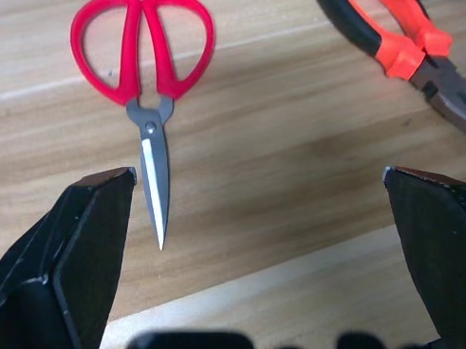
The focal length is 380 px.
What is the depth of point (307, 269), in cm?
18.4
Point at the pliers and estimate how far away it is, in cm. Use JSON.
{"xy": [415, 58], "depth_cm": 22.0}
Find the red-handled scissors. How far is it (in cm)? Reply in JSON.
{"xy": [151, 119], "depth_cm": 20.8}
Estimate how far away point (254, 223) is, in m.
0.193
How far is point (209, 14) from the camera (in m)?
0.241
